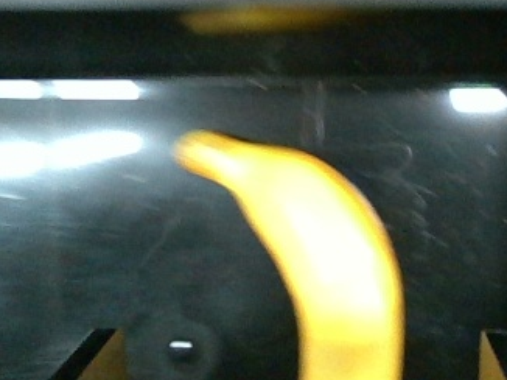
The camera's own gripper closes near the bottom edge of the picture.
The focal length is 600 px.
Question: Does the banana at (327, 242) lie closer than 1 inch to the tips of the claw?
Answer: no

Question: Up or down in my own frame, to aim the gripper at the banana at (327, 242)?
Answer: up

